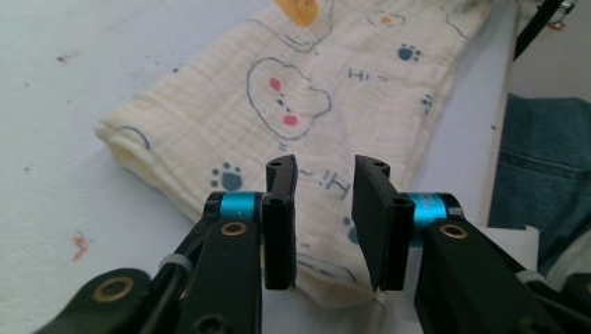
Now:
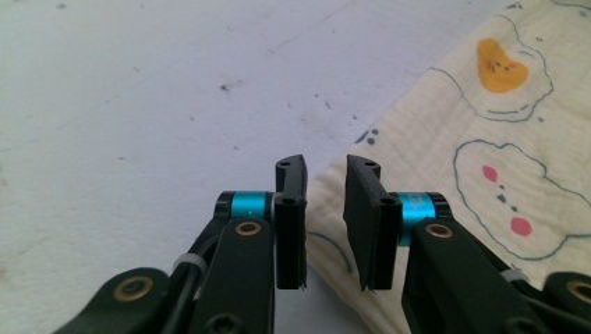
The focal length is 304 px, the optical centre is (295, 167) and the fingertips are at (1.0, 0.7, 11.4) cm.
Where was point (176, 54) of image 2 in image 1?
[12, 36]
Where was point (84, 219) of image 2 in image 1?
out of view
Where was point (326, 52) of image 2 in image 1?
[160, 25]
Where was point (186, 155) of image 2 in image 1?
[19, 112]
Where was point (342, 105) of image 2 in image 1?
[168, 61]
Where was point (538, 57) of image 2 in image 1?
[329, 2]
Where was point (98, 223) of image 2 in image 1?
out of view
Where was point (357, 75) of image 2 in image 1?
[184, 39]
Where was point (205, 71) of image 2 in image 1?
[43, 47]
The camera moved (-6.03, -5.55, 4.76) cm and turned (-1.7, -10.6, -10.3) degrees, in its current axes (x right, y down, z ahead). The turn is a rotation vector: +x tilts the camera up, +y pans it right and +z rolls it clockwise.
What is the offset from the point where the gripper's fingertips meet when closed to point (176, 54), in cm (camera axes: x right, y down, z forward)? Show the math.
Same point in image 1: (12, 36)
Lens distortion: small
With the camera's turn undone = (12, 36) rotated by (1.7, 10.6, 10.3) degrees = (123, 4)
Disparity in x = 123 - 176 = -53 px
Pixels from centre = 123 - 295 = -172 px
Depth = (focal length × move right - pixels from centre × move ahead) / disparity = (304 × (-6.03) - (-172) × 4.76) / (-53) = (-1833.12 - (-818.72)) / (-53) = -1014.4 / (-53) = 19.1 cm
Right of the camera = (x - centre x) × depth / focal length = (176 - 295) × 19.1 / 304 = -7.5 cm
Down from the camera = (y - centre y) × depth / focal length = (54 - 167) × 19.1 / 304 = -7.1 cm
From the fingertips = (right, down, depth) - fingertips = (-7.5, -7.1, 19.1) - (1.0, 0.7, 11.4) = (-8.5, -7.8, 7.7) cm
Would the fingertips close on that exact spot? no
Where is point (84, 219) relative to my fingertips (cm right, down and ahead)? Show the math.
Same point in image 1: out of view, so can't triangulate
Depth by eye ≈ 12.8 cm
Right of the camera = (x - centre x) × depth / focal length = (84 - 295) × 12.8 / 304 = -8.9 cm
Down from the camera = (y - centre y) × depth / focal length = (219 - 167) × 12.8 / 304 = 2.2 cm
From the fingertips = (right, down, depth) - fingertips = (-8.9, 2.2, 12.8) - (1.0, 0.7, 11.4) = (-9.9, 1.5, 1.4) cm
Would the fingertips close on that exact spot? no
